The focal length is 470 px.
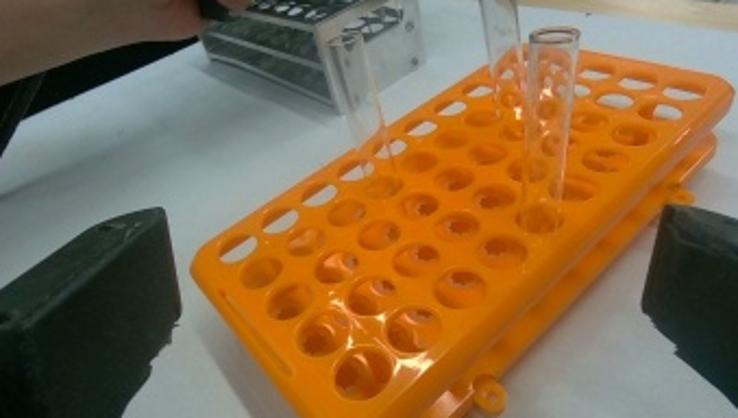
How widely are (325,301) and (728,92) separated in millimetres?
207

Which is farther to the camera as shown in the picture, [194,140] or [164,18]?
[194,140]

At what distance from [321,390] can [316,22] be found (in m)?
0.271

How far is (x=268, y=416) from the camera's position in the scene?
19.7 cm

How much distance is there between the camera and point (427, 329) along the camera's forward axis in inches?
6.21

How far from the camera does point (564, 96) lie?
152 mm

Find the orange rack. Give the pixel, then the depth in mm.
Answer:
(438,260), 183 mm

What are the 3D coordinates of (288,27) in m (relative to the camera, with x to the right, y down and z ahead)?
(-0.063, -0.143, 0.378)

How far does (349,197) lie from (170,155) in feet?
0.776

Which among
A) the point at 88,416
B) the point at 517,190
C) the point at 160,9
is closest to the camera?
the point at 88,416

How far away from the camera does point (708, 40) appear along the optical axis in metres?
0.347

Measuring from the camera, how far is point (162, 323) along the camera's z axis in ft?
0.269

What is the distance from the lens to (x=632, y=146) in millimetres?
214

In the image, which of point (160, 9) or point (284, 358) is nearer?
point (284, 358)

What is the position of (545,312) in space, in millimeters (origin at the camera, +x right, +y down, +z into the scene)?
(69, 41, 183)

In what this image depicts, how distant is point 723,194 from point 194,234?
0.986ft

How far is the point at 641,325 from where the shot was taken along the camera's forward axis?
19.3 cm

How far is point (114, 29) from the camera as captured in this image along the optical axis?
1.104 ft
